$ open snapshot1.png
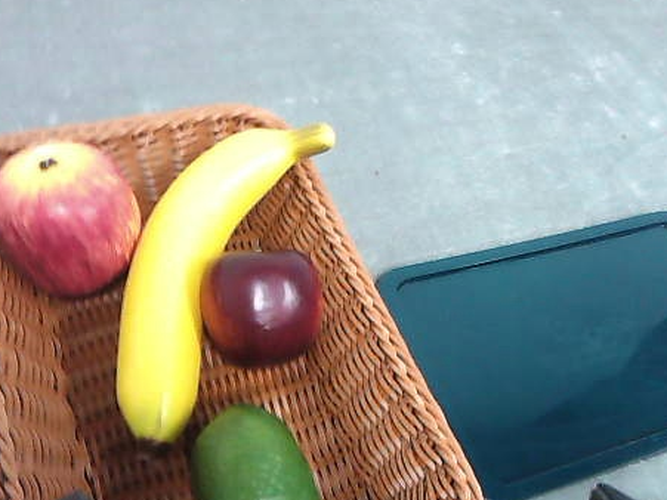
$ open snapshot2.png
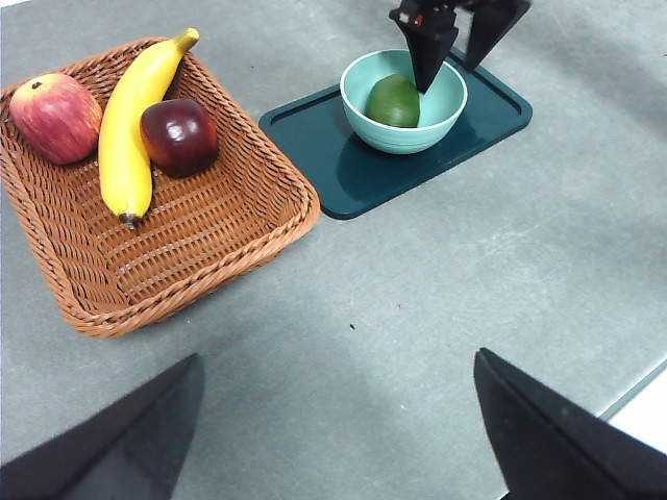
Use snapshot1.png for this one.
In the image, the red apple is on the left.
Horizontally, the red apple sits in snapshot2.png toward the left.
